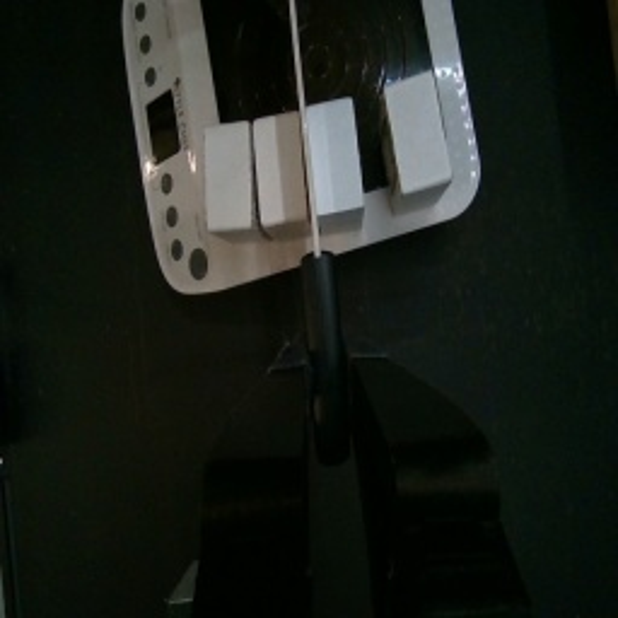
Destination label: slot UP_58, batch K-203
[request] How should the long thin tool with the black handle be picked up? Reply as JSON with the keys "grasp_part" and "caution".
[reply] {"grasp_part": "black handle", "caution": "keep clear of the thin part and avoid knocking the nearby blocks"}
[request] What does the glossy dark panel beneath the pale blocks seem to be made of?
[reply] Glass or shiny plastic
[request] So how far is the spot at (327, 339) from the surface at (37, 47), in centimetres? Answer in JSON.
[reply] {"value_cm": 28.0}
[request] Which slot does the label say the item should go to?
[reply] The label says it should go to slot UP_58.
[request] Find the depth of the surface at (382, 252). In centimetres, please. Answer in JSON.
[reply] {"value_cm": 22.0}
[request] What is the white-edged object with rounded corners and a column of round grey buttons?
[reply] It looks like a small electronic appliance, such as a portable cooktop or a kitchen scale.
